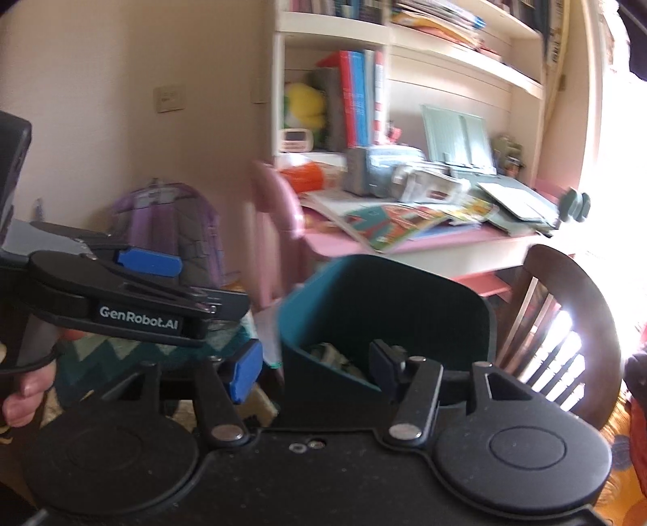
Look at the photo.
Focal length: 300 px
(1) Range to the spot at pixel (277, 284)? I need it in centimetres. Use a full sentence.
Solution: By my estimate, the spot at pixel (277, 284) is 107.1 centimetres from the camera.
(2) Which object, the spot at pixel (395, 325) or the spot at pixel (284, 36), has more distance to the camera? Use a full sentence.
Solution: In terms of distance to the camera, between the spot at pixel (395, 325) and the spot at pixel (284, 36) the larger belongs to the spot at pixel (284, 36).
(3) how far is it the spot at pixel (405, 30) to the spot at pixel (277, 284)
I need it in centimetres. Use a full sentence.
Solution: In the real scene, the spot at pixel (405, 30) and the spot at pixel (277, 284) are separated by 93.6 centimetres, point to point.
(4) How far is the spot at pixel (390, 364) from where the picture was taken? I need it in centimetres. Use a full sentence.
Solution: By my estimate, the spot at pixel (390, 364) is 10.2 centimetres from the camera.
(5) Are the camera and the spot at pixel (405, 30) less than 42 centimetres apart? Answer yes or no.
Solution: no
